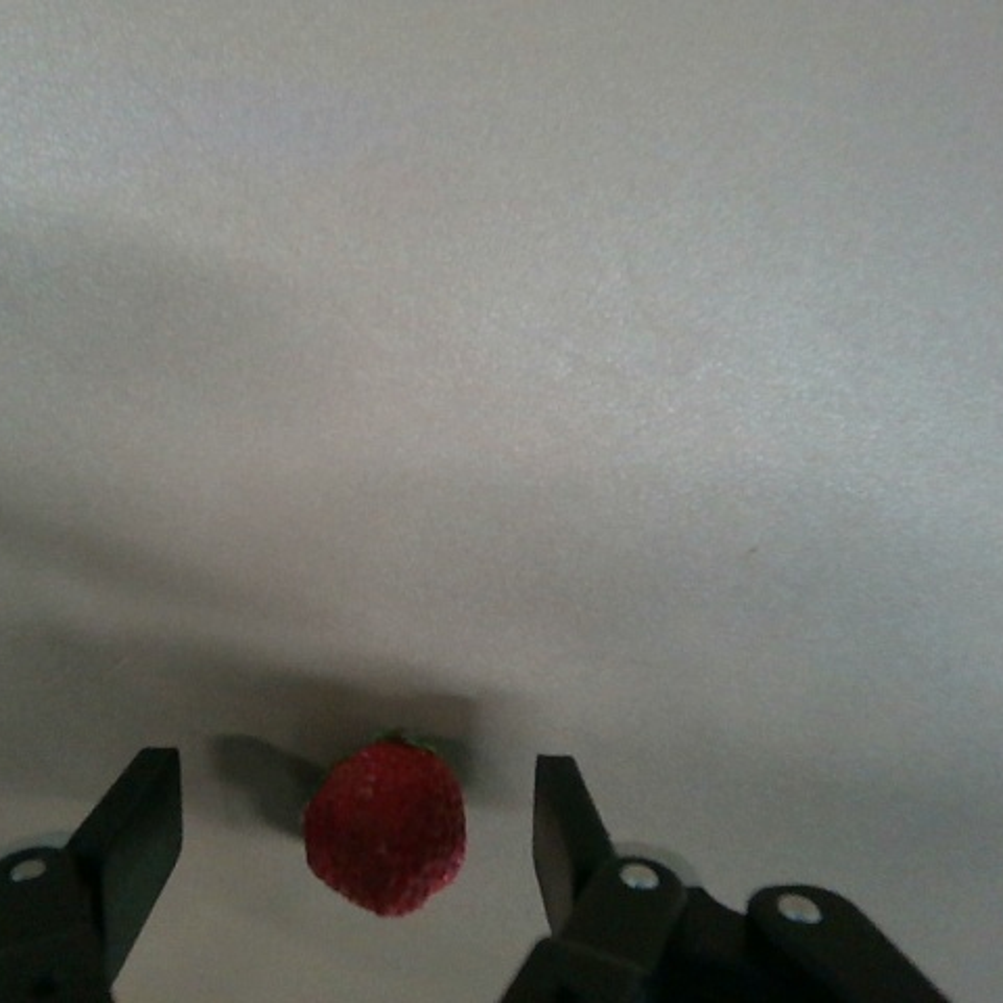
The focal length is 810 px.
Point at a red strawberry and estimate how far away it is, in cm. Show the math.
Pixel: (385, 820)
Opposite edges: (345, 894), (437, 757)
Size in pixels = sqrt((437 - 345)**2 + (894 - 757)**2) = 165 px
True size ~ 3.0 cm
Distance = focal length * true size / size in pixels = 810 * 3.0 / 165 = 14.7 cm
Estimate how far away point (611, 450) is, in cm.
16.0
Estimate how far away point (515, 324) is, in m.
0.153
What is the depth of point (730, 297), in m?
0.156
